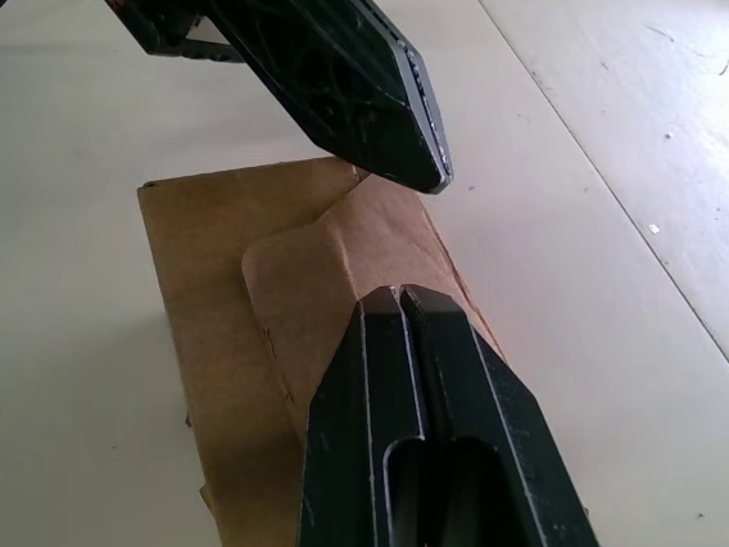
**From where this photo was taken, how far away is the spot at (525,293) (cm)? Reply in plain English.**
The camera sees the spot at (525,293) at a depth of 19.1 cm.

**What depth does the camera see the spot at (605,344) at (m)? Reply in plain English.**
The spot at (605,344) lies at roughly 0.187 m from the camera.

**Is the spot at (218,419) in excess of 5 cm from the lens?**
yes

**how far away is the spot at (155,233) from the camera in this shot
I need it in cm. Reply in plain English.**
The camera is separated from the spot at (155,233) by 11.0 cm.

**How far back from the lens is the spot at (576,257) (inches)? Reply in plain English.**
The camera is separated from the spot at (576,257) by 8.1 in.

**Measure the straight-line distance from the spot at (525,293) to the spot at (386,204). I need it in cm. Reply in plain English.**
The spot at (525,293) and the spot at (386,204) are 9.0 cm apart.

